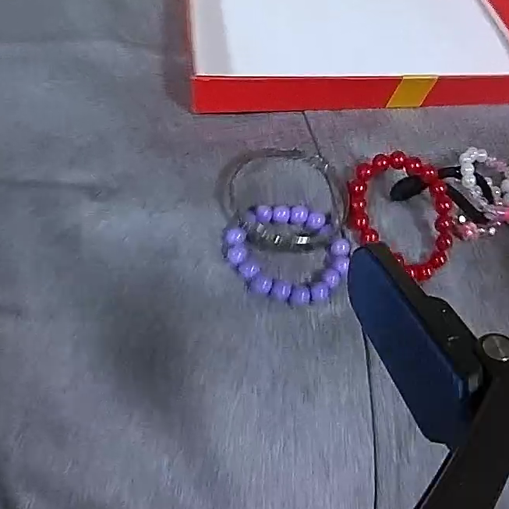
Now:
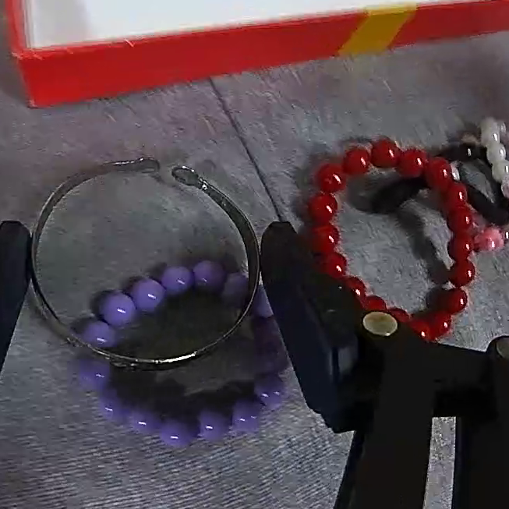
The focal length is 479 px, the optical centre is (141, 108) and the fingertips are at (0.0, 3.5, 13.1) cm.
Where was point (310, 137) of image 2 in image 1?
[358, 150]
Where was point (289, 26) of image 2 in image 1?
[355, 81]
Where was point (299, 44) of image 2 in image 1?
[361, 94]
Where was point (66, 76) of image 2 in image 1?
[218, 96]
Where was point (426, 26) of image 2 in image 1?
[450, 91]
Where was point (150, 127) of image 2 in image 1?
[263, 133]
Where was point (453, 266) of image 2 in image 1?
[438, 237]
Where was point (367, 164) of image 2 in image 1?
[386, 164]
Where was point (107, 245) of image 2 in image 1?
[236, 192]
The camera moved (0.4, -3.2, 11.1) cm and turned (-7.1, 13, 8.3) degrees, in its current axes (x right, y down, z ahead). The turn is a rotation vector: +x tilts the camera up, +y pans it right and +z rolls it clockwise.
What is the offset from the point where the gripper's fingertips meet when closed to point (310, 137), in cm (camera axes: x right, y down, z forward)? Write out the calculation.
In image 1: (358, 150)
Lens distortion: too large to triangulate
Estimated depth ≈ 16.1 cm
Right of the camera ≈ 6.0 cm
Down from the camera ≈ 1.0 cm
From the fingertips = (right, down, depth) − fingertips = (6.0, 1.0, 16.1) − (0.0, 3.5, 13.1) = (6.0, -2.5, 3.0) cm
Would closing now pinch that exact spot? no
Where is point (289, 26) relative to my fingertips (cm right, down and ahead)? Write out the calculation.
In image 1: (355, 81)
Lens distortion: too large to triangulate
Estimated depth ≈ 15.5 cm
Right of the camera ≈ 5.0 cm
Down from the camera ≈ -2.8 cm
From the fingertips = (right, down, depth) − fingertips = (5.0, -2.8, 15.5) − (0.0, 3.5, 13.1) = (5.0, -6.3, 2.4) cm
Would closing now pinch that exact spot? no
